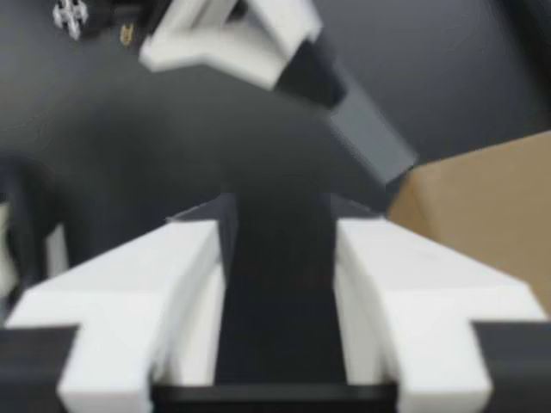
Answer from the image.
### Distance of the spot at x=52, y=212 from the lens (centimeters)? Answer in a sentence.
In this image, the depth of the spot at x=52, y=212 is roughly 38.3 cm.

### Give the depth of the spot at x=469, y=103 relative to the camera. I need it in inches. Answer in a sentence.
Seen from the camera, the spot at x=469, y=103 lies at a depth of 15.8 in.

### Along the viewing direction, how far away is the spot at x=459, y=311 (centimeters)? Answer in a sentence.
Seen from the camera, the spot at x=459, y=311 lies at a depth of 6.3 cm.

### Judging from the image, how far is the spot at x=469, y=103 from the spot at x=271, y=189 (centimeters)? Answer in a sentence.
The straight-line distance between the spot at x=469, y=103 and the spot at x=271, y=189 is 15.8 cm.

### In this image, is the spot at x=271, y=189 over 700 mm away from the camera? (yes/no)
No

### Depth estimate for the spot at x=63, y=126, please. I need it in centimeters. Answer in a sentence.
Along the camera's viewing axis, the spot at x=63, y=126 is 41.7 cm out.

